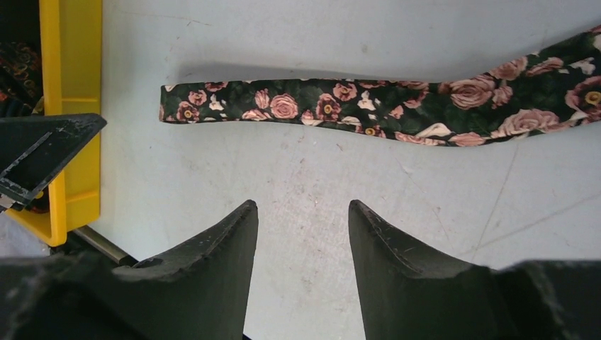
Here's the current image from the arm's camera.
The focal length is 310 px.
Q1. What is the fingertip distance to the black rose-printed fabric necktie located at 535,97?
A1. Approx. 6.2 inches.

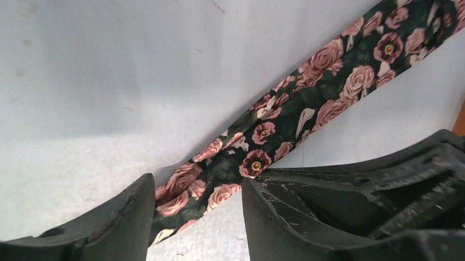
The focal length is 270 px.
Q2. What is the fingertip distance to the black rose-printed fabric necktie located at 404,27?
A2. Approx. 7.7 inches.

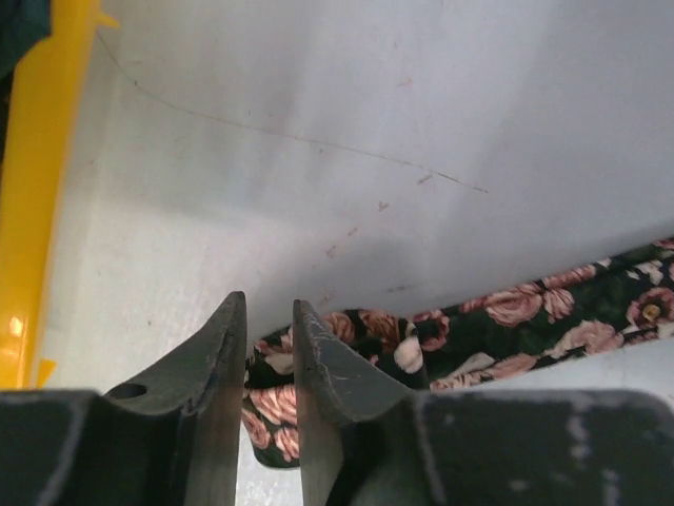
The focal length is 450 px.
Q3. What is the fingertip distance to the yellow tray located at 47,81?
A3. Approx. 3.5 inches.

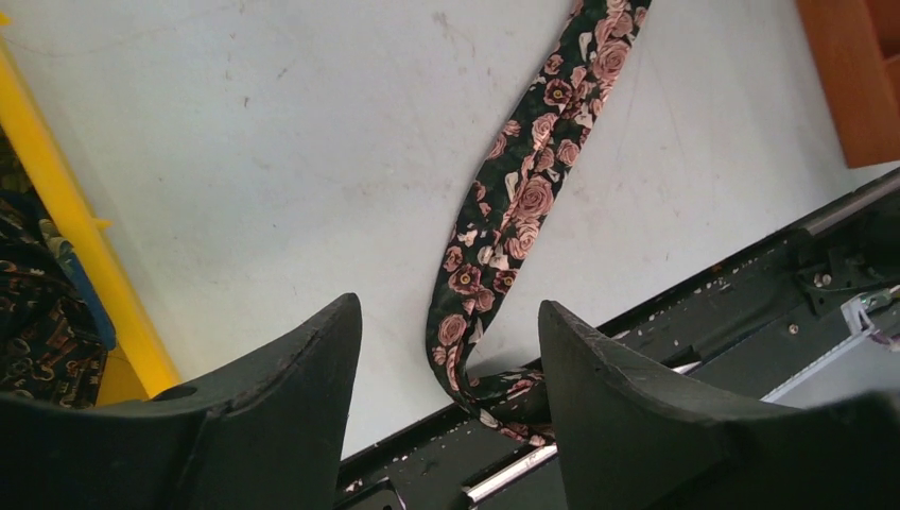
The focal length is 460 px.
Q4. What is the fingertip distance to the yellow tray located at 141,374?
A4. Approx. 6.9 inches.

